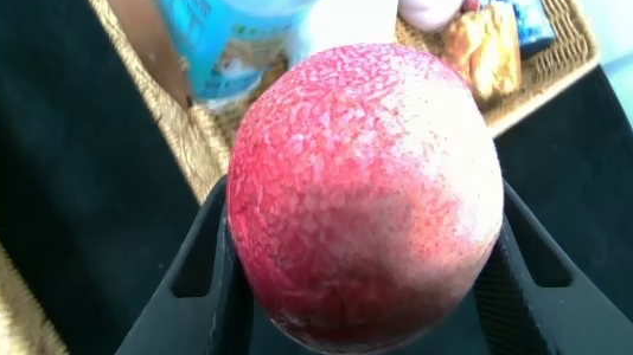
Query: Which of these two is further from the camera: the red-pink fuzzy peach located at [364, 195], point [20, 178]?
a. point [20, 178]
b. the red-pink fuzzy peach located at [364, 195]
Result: a
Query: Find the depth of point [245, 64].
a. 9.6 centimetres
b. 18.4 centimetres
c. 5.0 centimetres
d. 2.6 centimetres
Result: b
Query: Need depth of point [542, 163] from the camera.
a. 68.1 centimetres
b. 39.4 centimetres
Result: b
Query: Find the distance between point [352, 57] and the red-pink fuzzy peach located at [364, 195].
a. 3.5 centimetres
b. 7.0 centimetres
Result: a
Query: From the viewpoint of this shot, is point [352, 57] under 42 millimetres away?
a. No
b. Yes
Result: a
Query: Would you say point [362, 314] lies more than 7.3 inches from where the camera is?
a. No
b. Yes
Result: a
